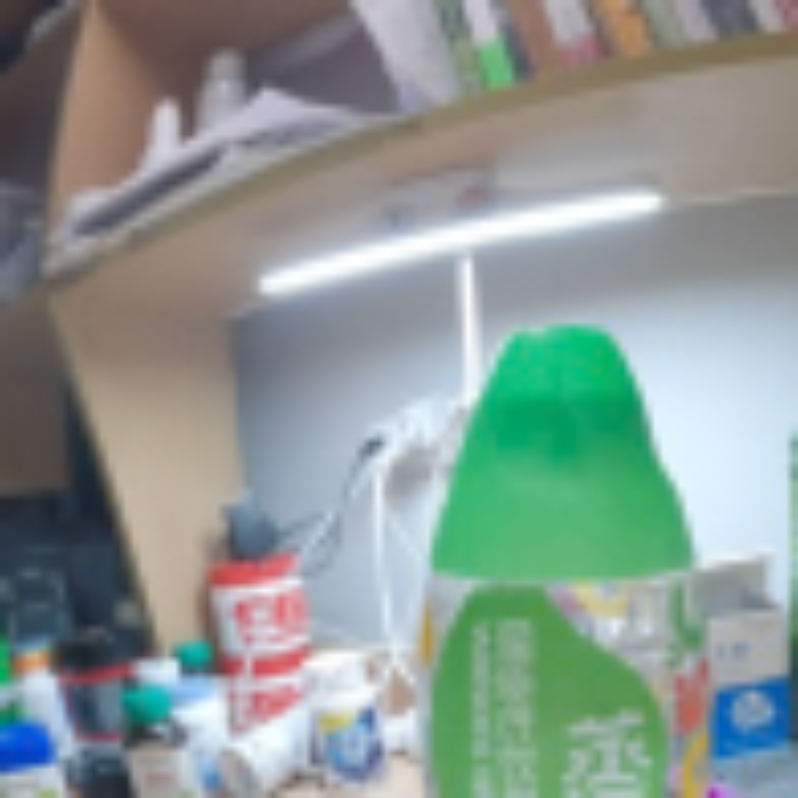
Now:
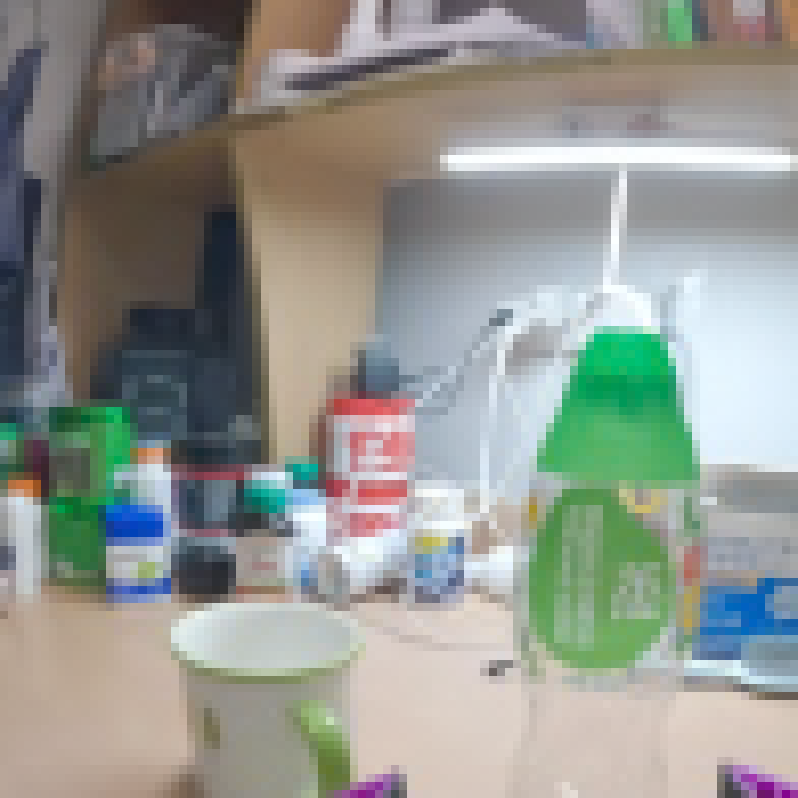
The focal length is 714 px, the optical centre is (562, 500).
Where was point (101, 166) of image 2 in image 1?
out of view
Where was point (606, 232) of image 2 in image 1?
[460, 330]
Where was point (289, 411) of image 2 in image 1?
[166, 592]
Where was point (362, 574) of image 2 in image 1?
[268, 769]
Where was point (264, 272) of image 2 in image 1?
[107, 444]
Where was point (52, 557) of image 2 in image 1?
out of view
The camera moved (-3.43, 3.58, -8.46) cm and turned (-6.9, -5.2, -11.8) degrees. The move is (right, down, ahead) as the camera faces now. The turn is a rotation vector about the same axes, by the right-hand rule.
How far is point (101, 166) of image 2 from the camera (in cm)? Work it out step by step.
In image 1: out of view, so can't triangulate
Estimated depth ≈ 69.3 cm
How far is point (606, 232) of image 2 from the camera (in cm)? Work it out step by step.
In image 1: (460, 330)
Lens distortion: too large to triangulate
Estimated depth ≈ 81.8 cm
